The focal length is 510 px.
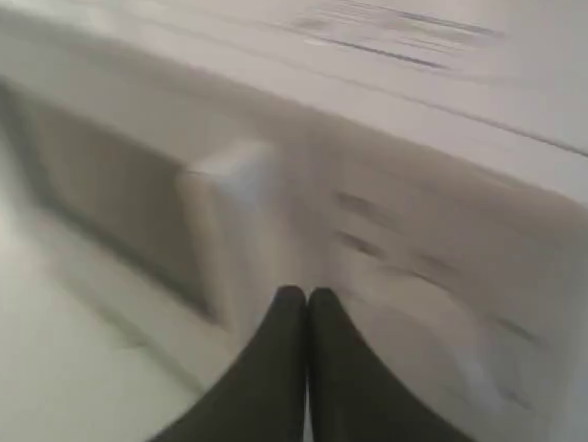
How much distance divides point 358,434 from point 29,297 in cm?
47.4

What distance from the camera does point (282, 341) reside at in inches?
3.61

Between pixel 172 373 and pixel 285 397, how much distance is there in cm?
36.0

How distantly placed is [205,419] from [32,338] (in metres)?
0.424

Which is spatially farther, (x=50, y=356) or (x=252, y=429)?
(x=50, y=356)

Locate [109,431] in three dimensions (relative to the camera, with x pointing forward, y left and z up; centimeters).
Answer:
(37.5, 12.9, -14.6)

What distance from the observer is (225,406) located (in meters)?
0.072

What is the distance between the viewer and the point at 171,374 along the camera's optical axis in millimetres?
412

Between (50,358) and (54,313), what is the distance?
0.047 meters

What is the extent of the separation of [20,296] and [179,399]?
0.618ft

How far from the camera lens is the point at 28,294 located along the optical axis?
474mm

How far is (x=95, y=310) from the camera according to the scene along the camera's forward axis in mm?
455

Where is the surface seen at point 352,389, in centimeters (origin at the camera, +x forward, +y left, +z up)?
(7.8, -0.9, -2.5)

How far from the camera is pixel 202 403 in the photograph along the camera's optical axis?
0.235 ft

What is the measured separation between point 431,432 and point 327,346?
2.6cm

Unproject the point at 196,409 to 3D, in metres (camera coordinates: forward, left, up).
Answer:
(0.070, 0.013, -0.025)

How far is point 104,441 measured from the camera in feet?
1.208

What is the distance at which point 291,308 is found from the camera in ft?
0.342

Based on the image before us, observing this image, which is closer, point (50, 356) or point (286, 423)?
point (286, 423)

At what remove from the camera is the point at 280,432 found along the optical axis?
0.067 metres
